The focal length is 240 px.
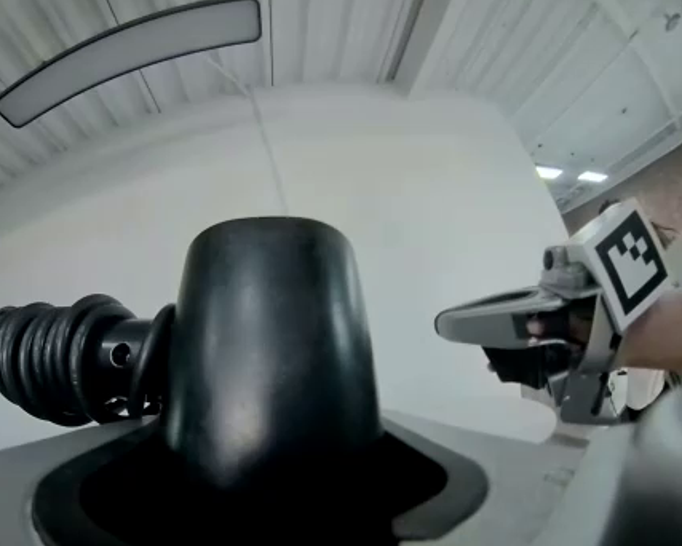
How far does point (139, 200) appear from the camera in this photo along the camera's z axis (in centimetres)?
91.3

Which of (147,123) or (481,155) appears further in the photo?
(481,155)

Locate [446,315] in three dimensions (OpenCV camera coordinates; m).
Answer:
(0.092, 0.035, 0.210)

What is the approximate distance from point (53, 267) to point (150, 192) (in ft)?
2.285

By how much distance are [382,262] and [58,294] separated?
5.278 ft

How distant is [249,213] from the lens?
1016 mm

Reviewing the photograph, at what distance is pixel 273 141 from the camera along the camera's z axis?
3.833 feet

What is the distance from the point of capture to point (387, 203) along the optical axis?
1.192 m

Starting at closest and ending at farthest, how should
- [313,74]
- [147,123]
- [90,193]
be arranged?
[90,193] < [147,123] < [313,74]

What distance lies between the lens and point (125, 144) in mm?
986

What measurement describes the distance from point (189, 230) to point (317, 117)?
0.962 meters

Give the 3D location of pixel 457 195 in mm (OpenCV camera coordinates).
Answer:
(653, -426, 1329)

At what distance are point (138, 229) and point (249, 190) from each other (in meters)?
0.576

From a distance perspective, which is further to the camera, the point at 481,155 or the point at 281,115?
the point at 481,155

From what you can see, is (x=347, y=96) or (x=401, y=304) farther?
(x=347, y=96)

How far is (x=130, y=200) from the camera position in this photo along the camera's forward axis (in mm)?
901

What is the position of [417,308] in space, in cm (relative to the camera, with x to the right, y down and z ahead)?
(33.5, 15.1, 106.3)

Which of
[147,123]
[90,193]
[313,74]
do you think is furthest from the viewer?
[313,74]

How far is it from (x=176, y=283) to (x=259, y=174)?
64.8 cm

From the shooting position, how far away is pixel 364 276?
1.048 meters

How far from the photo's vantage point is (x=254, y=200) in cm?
104.0

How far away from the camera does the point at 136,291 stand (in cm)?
79.2

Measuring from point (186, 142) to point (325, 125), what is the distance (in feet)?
2.553
